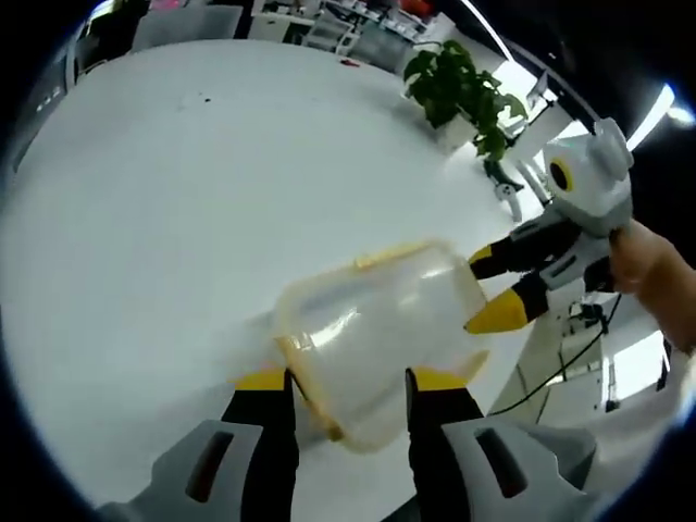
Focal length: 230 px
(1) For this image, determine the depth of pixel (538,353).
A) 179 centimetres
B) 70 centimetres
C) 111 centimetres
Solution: A
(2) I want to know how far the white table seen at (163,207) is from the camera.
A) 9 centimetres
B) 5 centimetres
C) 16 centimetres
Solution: C
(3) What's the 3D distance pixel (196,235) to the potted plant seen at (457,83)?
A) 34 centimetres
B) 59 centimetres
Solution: B
